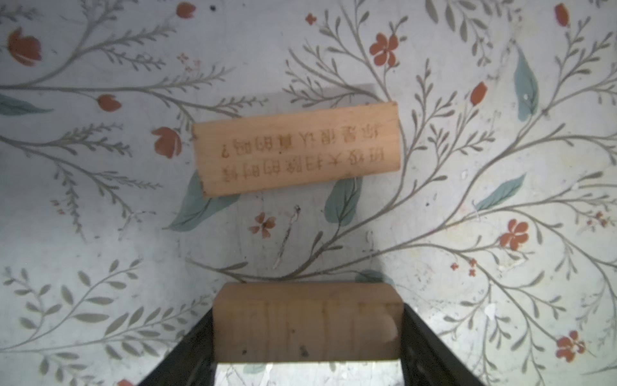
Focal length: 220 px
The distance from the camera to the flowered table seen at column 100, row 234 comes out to 8.9 centimetres.
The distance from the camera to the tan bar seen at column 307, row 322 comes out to 8.3 centimetres.
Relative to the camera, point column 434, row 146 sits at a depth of 10.0 centimetres.
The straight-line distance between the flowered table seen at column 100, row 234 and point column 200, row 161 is 5.6 centimetres.
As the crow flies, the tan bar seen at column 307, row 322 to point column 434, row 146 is 9.0 centimetres.
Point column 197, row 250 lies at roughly 9.4 centimetres from the camera.
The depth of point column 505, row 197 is 10.7 centimetres.
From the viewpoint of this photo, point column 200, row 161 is 7.6 centimetres away.
